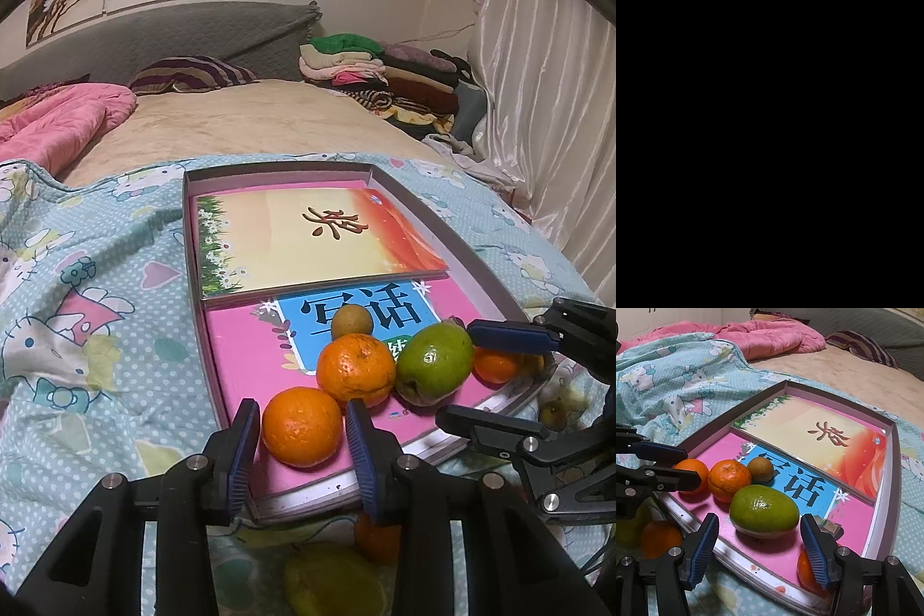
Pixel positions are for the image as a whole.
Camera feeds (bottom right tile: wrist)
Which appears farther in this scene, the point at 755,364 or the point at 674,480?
the point at 755,364

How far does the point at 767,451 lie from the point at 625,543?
0.616 ft

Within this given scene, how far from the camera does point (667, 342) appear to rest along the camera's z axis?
1.138ft

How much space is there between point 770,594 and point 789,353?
866mm

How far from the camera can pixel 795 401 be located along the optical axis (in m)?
0.30

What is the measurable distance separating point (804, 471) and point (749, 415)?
0.12 metres

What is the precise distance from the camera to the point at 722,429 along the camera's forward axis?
230 mm

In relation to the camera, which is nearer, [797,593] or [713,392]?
[797,593]

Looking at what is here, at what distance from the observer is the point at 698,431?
0.20m

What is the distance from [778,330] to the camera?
89.7 centimetres

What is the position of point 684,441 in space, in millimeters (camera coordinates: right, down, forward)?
(-96, -24, 182)

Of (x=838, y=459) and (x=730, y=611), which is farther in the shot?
(x=838, y=459)

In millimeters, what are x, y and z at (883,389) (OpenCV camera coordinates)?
(397, -258, 481)

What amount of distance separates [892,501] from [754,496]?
144 mm

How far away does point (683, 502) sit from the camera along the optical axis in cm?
15.8

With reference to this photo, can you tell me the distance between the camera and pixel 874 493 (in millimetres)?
166

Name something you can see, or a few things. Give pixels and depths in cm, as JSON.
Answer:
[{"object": "mango", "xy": [764, 511], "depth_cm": 11.6}]

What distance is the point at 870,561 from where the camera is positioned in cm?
6.7
